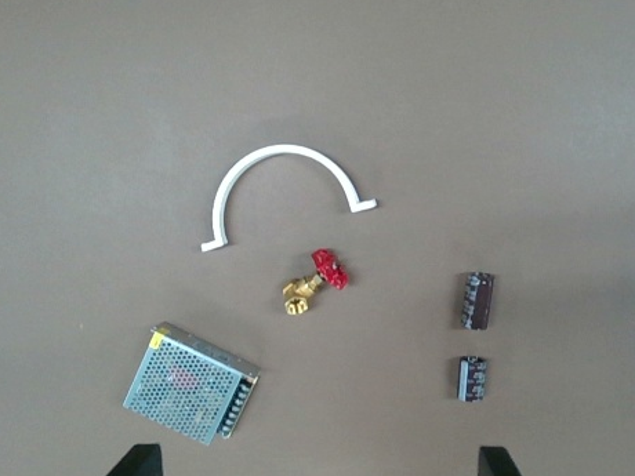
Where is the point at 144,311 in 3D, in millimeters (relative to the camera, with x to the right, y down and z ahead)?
(-204, 87, 643)

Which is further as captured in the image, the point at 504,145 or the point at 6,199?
the point at 6,199

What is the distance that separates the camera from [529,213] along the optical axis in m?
0.591

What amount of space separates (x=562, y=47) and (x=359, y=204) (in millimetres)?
278

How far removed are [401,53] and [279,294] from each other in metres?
0.302

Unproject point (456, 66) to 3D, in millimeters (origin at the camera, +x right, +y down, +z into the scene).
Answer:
(152, -186, 586)

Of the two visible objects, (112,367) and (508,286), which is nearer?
(508,286)

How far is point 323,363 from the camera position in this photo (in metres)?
0.627

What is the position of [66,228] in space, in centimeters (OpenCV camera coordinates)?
(-29.1, -1.0, 64.3)

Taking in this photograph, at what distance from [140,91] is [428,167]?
333mm

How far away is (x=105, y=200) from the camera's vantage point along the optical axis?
2.087 feet

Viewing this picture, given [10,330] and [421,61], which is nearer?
[421,61]

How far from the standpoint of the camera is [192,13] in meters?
0.609

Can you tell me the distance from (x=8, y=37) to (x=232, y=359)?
43.7cm

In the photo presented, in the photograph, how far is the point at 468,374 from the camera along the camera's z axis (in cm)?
58.4

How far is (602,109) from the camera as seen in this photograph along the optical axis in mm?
574

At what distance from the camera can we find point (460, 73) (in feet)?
1.924

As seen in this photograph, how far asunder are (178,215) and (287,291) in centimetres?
15.5

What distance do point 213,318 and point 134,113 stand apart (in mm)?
248

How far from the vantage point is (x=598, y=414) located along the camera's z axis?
60.0 cm

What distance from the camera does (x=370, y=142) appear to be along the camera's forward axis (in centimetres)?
60.2
